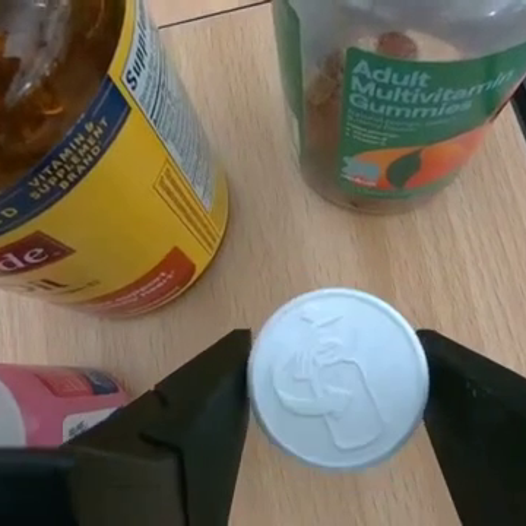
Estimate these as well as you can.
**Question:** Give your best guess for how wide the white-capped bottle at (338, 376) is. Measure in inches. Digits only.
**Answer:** 1.3

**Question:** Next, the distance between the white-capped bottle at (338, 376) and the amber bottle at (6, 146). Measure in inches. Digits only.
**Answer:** 2.5

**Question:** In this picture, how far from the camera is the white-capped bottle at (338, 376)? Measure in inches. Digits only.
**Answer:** 3.4

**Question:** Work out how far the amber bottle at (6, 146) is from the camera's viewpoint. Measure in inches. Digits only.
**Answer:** 2.6

